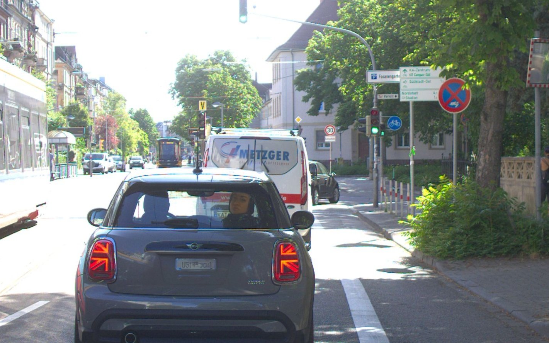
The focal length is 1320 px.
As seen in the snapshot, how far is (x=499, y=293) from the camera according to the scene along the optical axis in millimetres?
15923

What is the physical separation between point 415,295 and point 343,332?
12.1ft

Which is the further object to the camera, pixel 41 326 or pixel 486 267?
pixel 486 267

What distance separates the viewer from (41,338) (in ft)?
36.2

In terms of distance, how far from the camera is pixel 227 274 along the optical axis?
29.5ft

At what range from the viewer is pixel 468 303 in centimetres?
1474

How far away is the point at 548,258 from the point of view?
1954cm

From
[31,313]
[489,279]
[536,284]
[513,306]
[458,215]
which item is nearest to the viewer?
[31,313]

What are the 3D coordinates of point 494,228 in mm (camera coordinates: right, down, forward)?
(3356, 869, 20278)

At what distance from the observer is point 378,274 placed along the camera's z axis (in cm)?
1833

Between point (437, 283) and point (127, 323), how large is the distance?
9051 millimetres

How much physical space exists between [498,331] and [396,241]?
13.8 m

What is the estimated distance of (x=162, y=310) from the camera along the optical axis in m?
8.79

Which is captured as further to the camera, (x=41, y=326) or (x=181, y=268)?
(x=41, y=326)

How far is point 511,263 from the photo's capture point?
63.4ft

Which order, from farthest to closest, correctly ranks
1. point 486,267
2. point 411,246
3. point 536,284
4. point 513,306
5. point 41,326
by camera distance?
point 411,246
point 486,267
point 536,284
point 513,306
point 41,326

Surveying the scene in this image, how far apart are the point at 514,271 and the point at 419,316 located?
5.39 meters

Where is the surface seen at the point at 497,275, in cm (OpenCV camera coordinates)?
(305, 142, 1821)

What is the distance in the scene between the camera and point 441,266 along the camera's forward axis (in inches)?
793

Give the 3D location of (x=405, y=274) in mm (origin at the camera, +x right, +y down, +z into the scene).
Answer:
(1812, 1421, 18417)

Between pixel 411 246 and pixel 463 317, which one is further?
pixel 411 246

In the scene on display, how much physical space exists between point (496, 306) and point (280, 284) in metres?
6.66

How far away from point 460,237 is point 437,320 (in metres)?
7.38
